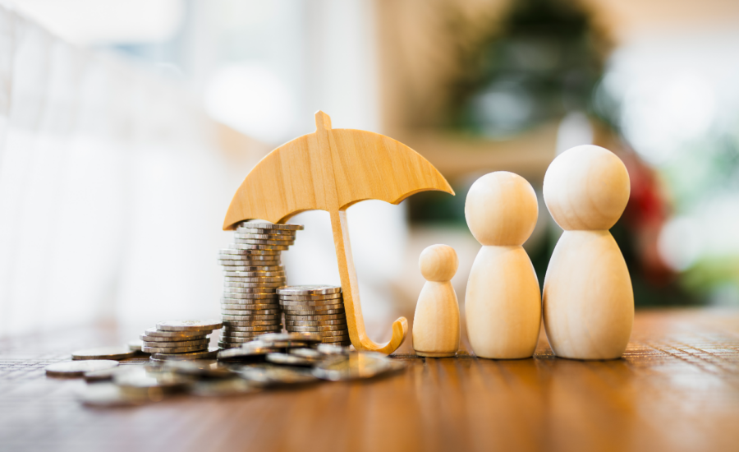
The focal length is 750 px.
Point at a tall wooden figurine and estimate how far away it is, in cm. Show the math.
Location: (588, 256)
Endpoints: (586, 146), (588, 358)
Span in the image = √((588 - 586)² + (358 - 146)²) = 212 px
Actual span ≈ 6.8 cm
Distance = focal length × actual span / span in the image = 750 × 6.8 / 212 = 24.1 cm
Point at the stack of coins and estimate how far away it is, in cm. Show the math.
Location: (253, 281)
Endpoints: (240, 345), (266, 223)
Span in the image = √((266 - 240)² + (345 - 223)²) = 125 px
Actual span ≈ 4.2 cm
Distance = focal length × actual span / span in the image = 750 × 4.2 / 125 = 25.2 cm
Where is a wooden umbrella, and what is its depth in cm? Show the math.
Location: (333, 191)
Endpoints: (300, 137), (407, 329)
Span in the image = √((407 - 300)² + (329 - 137)²) = 220 px
Actual span ≈ 7.5 cm
Distance = focal length × actual span / span in the image = 750 × 7.5 / 220 = 25.6 cm
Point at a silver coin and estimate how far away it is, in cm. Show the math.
Location: (356, 366)
Endpoints: (313, 371), (402, 362)
Span in the image = √((402 - 313)² + (371 - 362)²) = 89 px
Actual span ≈ 2.7 cm
Distance = focal length × actual span / span in the image = 750 × 2.7 / 89 = 22.8 cm
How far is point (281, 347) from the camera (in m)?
0.227
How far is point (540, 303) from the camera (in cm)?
24.4
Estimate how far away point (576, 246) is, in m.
0.244
